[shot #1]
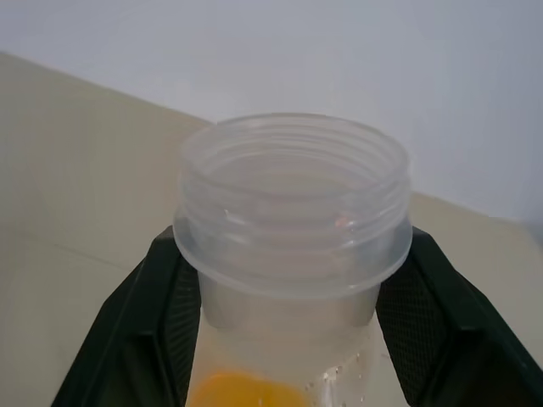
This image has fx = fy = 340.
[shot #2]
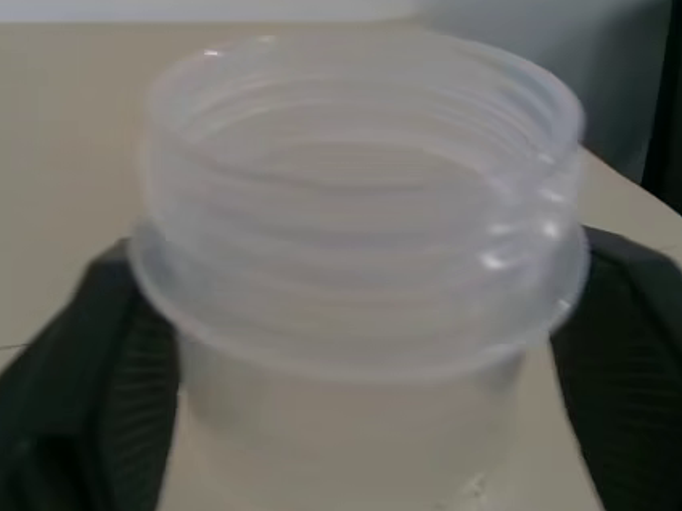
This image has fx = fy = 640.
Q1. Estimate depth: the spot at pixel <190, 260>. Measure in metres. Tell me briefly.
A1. I'd estimate 0.071 metres.

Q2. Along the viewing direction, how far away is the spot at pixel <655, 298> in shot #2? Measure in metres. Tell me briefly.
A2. Its depth is about 0.071 metres.

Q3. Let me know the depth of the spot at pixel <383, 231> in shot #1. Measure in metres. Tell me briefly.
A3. Roughly 0.072 metres.

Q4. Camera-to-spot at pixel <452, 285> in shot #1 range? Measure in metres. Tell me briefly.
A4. Looks like 0.064 metres.

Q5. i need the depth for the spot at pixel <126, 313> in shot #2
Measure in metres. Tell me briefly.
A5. Roughly 0.066 metres.

